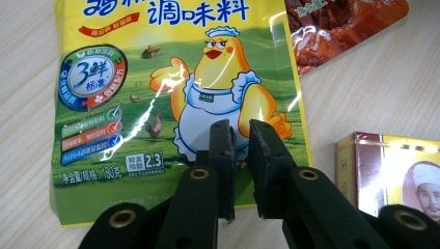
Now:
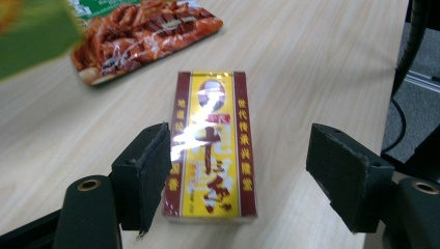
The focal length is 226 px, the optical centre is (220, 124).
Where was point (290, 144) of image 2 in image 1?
out of view
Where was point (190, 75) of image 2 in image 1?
[379, 141]
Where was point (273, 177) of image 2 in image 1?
out of view
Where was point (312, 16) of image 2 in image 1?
out of view
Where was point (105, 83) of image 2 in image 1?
hidden
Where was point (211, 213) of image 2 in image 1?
out of view
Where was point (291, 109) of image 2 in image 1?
out of view
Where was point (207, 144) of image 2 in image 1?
out of view
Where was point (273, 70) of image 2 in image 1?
out of view
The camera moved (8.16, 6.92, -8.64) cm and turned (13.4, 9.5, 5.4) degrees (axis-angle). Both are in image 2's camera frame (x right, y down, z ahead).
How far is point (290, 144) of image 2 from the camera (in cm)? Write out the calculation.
Same point in image 1: out of view, so can't triangulate
Depth by eye ≈ 18.8 cm
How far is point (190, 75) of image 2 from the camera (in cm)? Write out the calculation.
Same point in image 1: (379, 141)
Lens distortion: small
With the camera's turn undone = (379, 141) rotated by (-13.4, -9.5, -5.4) degrees = (336, 179)
Parallax in x = 336 − 190 = 146 px
Pixels from centre = 336 − 220 = 116 px
Depth = (focal length × move right − pixels from centre × move ahead) / parallax = (226 × 8.16 − 116 × (-8.64)) / 146 = (1844.16 − (-1002.24)) / 146 = 2846.4 / 146 = 19.5 cm
